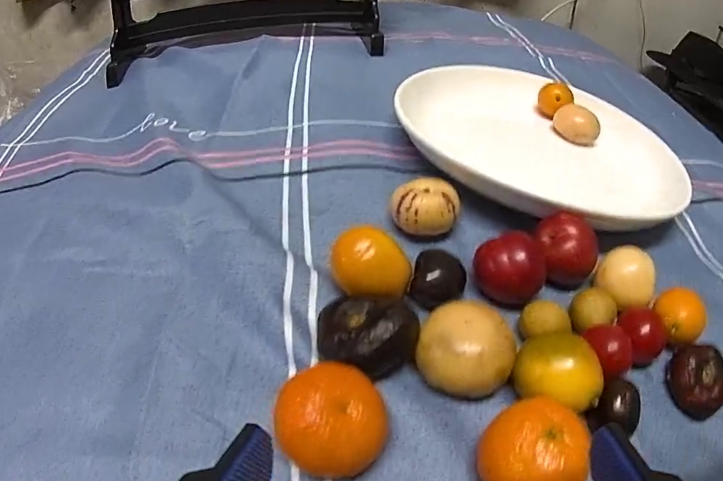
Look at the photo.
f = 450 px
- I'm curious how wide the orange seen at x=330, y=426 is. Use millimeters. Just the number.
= 42
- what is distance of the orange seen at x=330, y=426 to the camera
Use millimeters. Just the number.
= 150
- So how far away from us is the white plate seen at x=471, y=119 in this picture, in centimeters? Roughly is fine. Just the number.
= 37
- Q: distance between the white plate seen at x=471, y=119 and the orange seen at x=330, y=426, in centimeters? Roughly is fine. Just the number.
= 31
